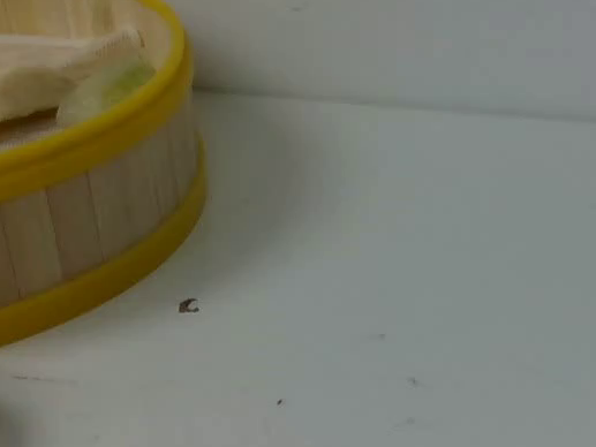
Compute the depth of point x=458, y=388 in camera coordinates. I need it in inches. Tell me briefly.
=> Somewhere near 15.1 inches.
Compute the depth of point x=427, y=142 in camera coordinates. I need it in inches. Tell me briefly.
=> Somewhere near 21.9 inches.
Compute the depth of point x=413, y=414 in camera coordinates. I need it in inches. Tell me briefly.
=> Somewhere near 14.7 inches.
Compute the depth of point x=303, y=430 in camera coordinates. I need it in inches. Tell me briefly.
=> Somewhere near 14.5 inches.
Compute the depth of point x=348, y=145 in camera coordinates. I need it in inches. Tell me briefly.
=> Somewhere near 22.0 inches.
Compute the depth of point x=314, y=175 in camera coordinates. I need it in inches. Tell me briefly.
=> Somewhere near 20.9 inches.
